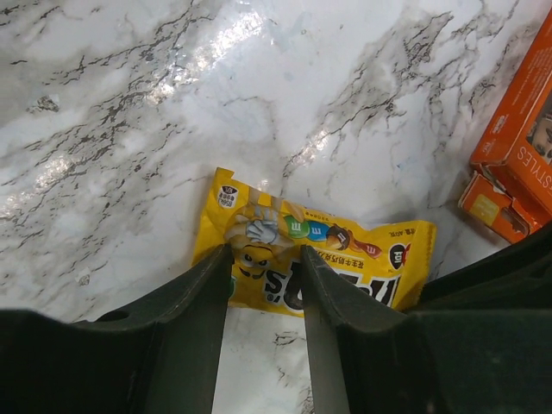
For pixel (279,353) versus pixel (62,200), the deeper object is pixel (279,353).
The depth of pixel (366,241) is 16 cm.
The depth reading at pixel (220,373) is 17 cm.
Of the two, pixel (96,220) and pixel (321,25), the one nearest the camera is pixel (96,220).
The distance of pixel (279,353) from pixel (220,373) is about 3 cm.
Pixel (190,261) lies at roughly 15 cm from the camera.
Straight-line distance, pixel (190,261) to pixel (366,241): 8 cm.
